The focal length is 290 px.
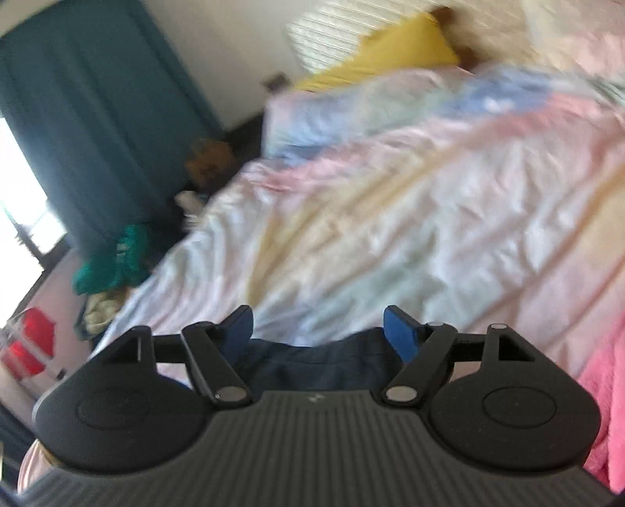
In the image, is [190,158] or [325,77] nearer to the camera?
[325,77]

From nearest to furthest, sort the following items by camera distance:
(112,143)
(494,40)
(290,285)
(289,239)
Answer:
(290,285) < (289,239) < (494,40) < (112,143)

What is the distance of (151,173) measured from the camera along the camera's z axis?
1689mm

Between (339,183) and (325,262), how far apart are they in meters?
0.211

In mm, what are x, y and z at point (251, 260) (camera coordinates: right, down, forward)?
(-117, 24, 493)

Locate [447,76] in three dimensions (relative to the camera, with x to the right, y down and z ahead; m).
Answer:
(0.337, -0.448, 0.622)

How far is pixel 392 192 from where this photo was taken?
42.5 cm

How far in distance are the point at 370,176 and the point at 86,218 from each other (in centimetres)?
176.6

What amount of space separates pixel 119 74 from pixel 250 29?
1.004m

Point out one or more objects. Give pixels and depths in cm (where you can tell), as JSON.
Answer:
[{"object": "garment", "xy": [316, 364]}, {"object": "yellow pillow", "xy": [383, 58], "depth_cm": 78.3}, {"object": "bed", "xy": [429, 218], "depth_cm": 34.4}]

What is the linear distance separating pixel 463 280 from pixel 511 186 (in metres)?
0.149

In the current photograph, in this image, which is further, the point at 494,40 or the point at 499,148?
the point at 494,40

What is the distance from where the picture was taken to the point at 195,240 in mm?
681

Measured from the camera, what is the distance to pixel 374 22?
86.1cm

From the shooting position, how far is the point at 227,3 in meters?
1.195

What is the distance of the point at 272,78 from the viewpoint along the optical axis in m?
1.519

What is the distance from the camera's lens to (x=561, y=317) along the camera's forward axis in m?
0.170

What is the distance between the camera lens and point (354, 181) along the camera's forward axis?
515 millimetres
